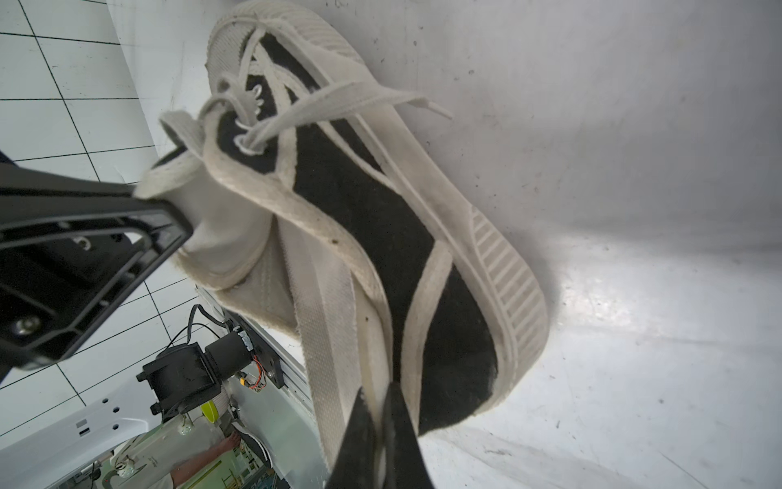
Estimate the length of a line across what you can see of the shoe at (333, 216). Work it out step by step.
True size ≈ 21.4 cm
Edges: (208, 48), (480, 411)
Apparent size = √((480 − 208)² + (411 − 48)²) = 454 px
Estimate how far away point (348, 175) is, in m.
0.101
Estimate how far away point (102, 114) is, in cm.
49.0
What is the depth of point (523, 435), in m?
0.154
